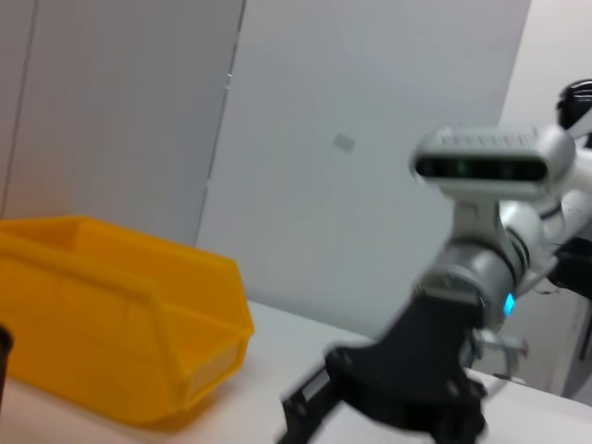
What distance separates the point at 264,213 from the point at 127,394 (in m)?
0.457

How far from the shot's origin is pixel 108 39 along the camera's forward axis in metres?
0.569

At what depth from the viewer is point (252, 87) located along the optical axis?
0.840 m

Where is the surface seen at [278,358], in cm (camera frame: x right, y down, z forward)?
(-1.2, 15.4, 64.9)

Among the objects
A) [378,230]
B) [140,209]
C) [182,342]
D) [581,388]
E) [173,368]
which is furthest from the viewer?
[581,388]

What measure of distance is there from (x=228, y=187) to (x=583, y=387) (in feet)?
5.545

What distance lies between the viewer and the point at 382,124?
80.1 centimetres

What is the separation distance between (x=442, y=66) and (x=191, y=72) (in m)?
0.338

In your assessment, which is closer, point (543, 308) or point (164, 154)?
point (164, 154)

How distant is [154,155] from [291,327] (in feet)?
0.956

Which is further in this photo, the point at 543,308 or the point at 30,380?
the point at 543,308

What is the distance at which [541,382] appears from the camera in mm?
2172

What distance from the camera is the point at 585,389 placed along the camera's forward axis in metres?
1.967

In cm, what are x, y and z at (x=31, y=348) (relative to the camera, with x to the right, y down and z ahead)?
(-20.9, 10.1, 46.2)

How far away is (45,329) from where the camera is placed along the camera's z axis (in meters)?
0.454

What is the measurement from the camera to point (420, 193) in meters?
0.797

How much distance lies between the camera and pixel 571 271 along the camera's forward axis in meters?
1.836

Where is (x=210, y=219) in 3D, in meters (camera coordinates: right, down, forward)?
(-0.124, -0.008, 0.880)

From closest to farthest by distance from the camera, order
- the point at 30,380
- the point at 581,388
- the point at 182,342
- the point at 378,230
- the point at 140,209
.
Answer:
the point at 30,380 → the point at 182,342 → the point at 140,209 → the point at 378,230 → the point at 581,388

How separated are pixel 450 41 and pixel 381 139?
15.8 cm

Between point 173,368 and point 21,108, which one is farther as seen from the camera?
point 21,108

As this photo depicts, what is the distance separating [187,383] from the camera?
0.423 metres

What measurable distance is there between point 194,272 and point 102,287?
0.126m
